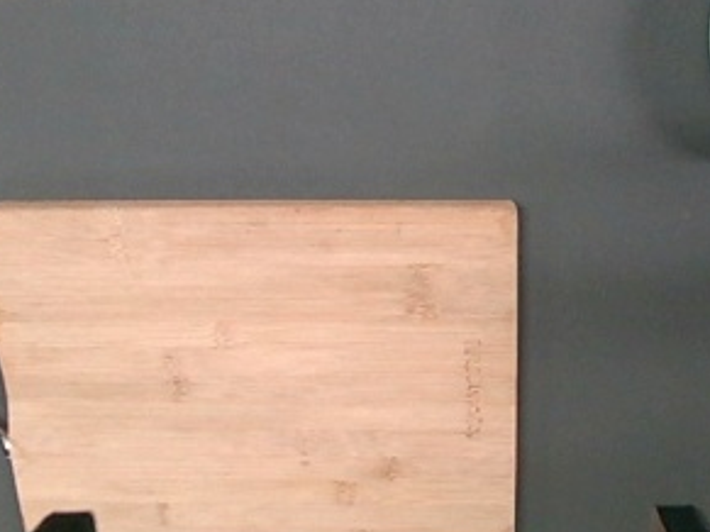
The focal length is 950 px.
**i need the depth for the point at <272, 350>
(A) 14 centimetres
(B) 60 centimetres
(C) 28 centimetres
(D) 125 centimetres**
B

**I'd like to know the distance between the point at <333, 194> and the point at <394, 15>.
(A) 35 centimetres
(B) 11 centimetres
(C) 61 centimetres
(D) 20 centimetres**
B

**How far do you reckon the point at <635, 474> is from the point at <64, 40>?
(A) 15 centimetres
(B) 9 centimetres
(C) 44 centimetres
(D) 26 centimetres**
C

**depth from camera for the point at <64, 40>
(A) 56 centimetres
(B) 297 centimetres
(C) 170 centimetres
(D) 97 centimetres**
A

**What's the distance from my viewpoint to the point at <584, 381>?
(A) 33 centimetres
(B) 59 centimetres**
B

